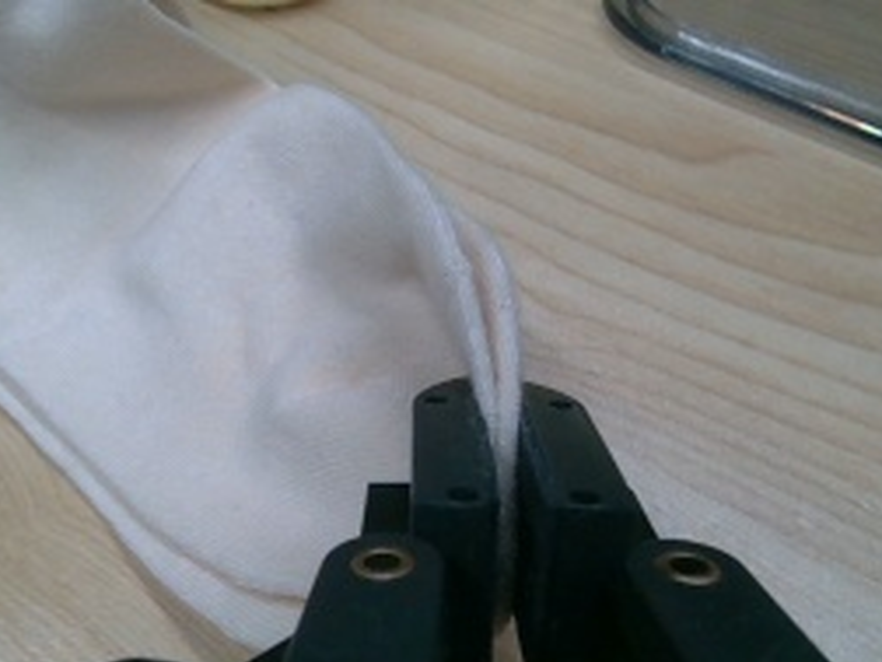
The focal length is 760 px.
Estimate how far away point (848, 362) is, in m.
0.139
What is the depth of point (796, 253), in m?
0.153
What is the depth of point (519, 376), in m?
0.107
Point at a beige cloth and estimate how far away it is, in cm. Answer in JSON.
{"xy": [180, 257], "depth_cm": 14.0}
